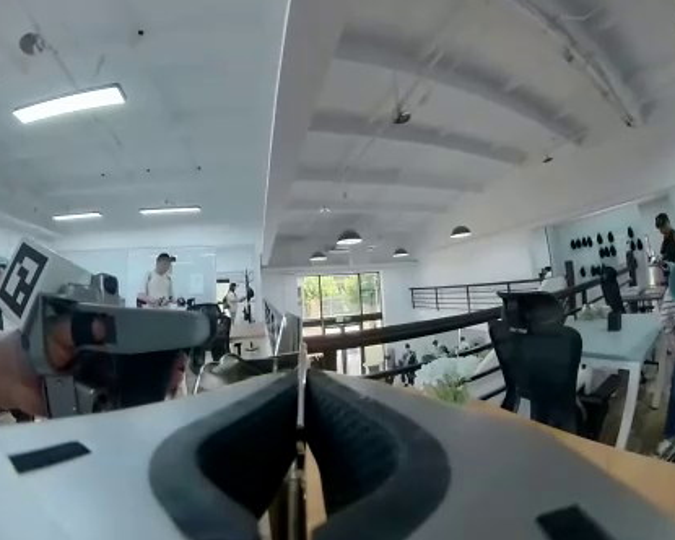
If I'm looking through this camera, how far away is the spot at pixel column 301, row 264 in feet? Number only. 21.9
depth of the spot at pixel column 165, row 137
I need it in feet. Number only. 9.8
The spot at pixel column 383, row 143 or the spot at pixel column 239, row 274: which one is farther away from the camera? spot at pixel column 239, row 274
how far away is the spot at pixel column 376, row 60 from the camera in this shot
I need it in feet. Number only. 7.0
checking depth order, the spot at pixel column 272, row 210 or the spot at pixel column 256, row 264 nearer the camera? spot at pixel column 272, row 210
